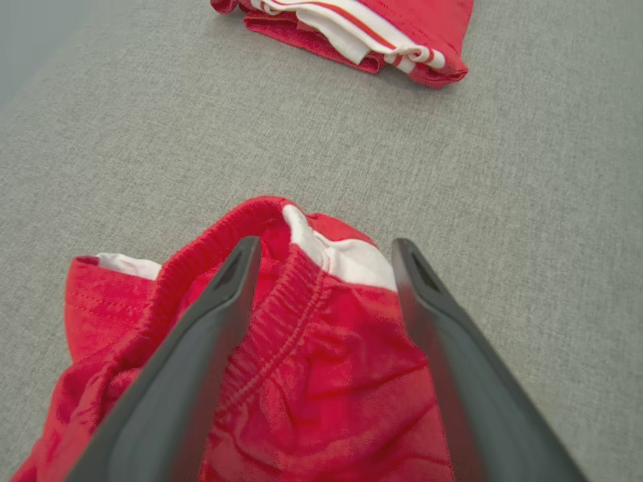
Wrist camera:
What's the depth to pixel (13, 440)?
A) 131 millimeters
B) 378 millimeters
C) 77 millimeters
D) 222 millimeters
A
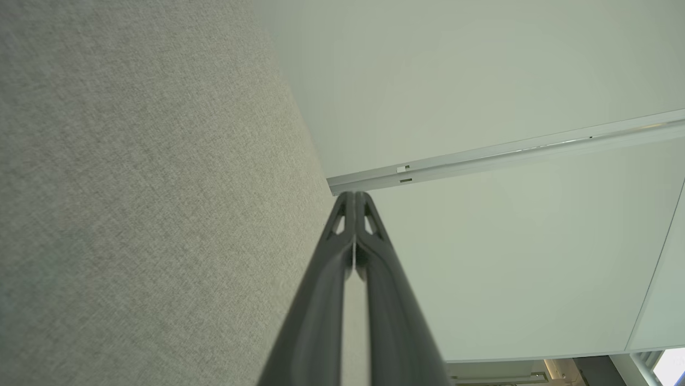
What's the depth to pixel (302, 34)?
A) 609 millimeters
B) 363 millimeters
A
